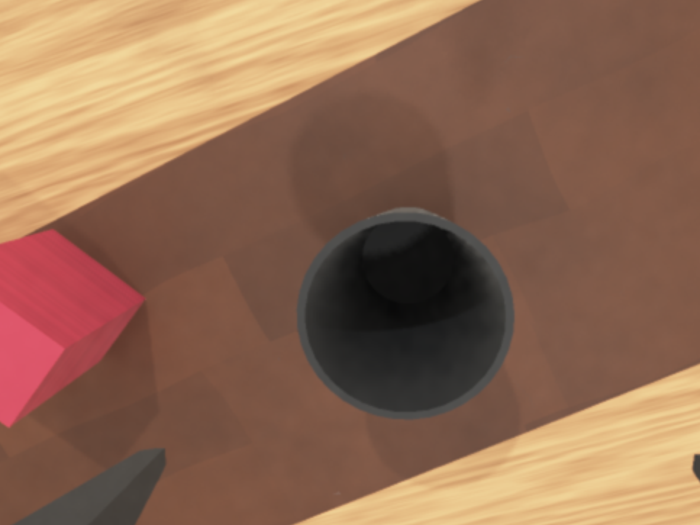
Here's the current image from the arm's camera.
Q: Find the depth of the spot at pixel (112,445). Reply in plain English.
A: The range from the camera to the spot at pixel (112,445) is 34.4 cm.
Q: From the viewpoint of this shot, is the block near (21,321) under 30 cm away? Answer yes or no.
A: Yes.
Q: What distance is the spot at pixel (16,235) from the camera at? Reply in plain English.
A: The spot at pixel (16,235) sits 32.2 cm from the camera.
Q: Camera distance of the cup near (405,315)? Reply in plain English.
A: The range from the camera to the cup near (405,315) is 28.7 cm.
Q: Please tell me the depth of the spot at pixel (112,142) as seen from the camera. Reply in plain English.
A: Relative to the camera, the spot at pixel (112,142) sits at a depth of 30.5 cm.
Q: Which one is closer up, the spot at pixel (310,409) or the spot at pixel (634,151)? Reply in plain English.
A: Weighing the spot at pixel (310,409) against the spot at pixel (634,151) for camera distance, the nearer is the spot at pixel (634,151).
Q: How distant is the block near (21,321) from the cup near (405,315)? Reply in plain English.
A: The block near (21,321) lies at a distance from the cup near (405,315) of about 16.9 cm.
Q: For this image, determine the depth of the spot at pixel (425,295). Reply in plain English.
A: Seen from the camera, the spot at pixel (425,295) lies at a depth of 29.9 cm.
